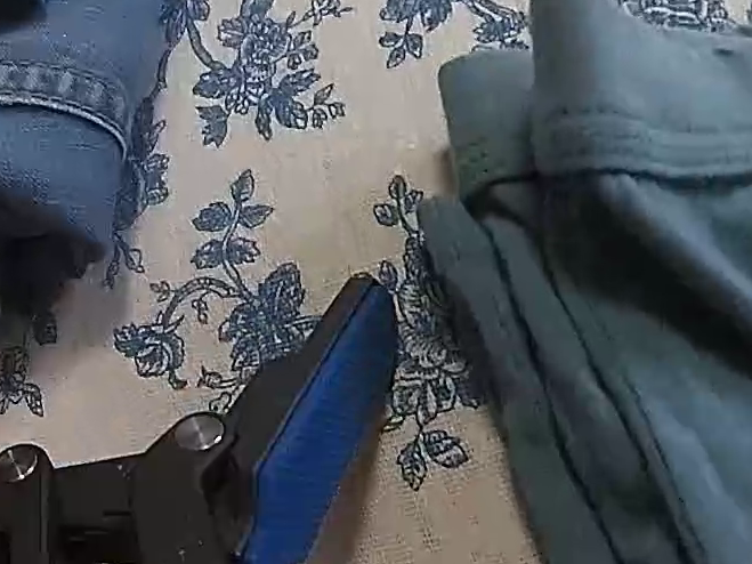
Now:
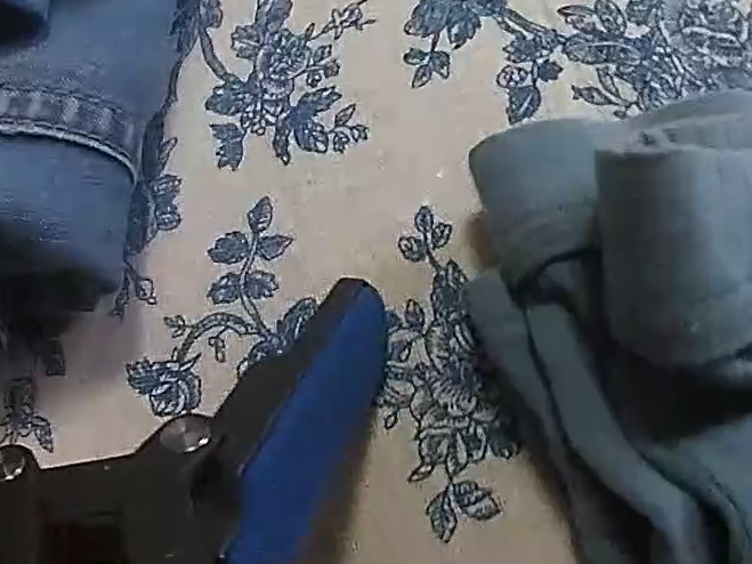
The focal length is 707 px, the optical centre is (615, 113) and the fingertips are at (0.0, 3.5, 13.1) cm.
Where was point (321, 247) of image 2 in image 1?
[301, 215]
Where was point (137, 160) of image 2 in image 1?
[127, 135]
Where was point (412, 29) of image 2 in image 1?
[387, 14]
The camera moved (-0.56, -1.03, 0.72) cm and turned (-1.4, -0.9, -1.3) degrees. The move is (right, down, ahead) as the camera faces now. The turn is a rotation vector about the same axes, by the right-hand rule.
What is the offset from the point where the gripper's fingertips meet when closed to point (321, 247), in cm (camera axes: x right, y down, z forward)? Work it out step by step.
In image 1: (301, 215)
Lens distortion: large, but it mostly cancels out here
With the camera's turn undone = (301, 215) rotated by (1.4, 0.9, 1.3) degrees = (313, 190)
Disparity in y = 190 - 247 = -57 px
Pixels from centre = 190 - 113 = 77 px
Depth = (focal length * move down - pixels from centre * move ahead) / disparity = (707 * (-1.03) - 77 * 0.72) / (-57) = (-728.21 - 55.44) / (-57) = -783.65 / (-57) = 13.7 cm
Right of the camera: about -6.2 cm
Down from the camera: about 2.8 cm
From the fingertips = (right, down, depth) - fingertips = (-6.2, 2.8, 13.7) - (0.0, 3.5, 13.1) = (-6.2, -0.7, 0.6) cm
Between the fingers? no
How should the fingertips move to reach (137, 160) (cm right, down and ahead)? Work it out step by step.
In image 1: (127, 135)
Lens distortion: too large to triangulate
Depth by eye: about 11.8 cm
Right of the camera: about -9.6 cm
Down from the camera: about 0.9 cm
From the fingertips = (right, down, depth) - fingertips = (-9.6, 0.9, 11.8) - (0.0, 3.5, 13.1) = (-9.6, -2.6, -1.3) cm
Between the fingers? no
